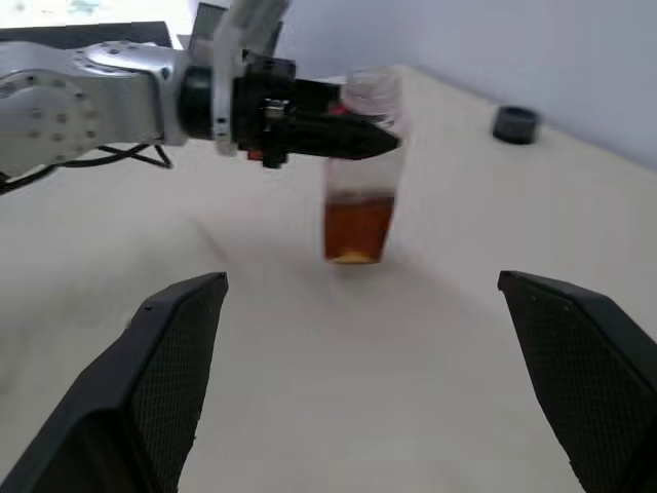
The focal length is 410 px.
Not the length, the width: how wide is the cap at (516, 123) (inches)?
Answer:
About 2.4 in.
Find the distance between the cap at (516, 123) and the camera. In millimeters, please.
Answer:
That's 606 mm.
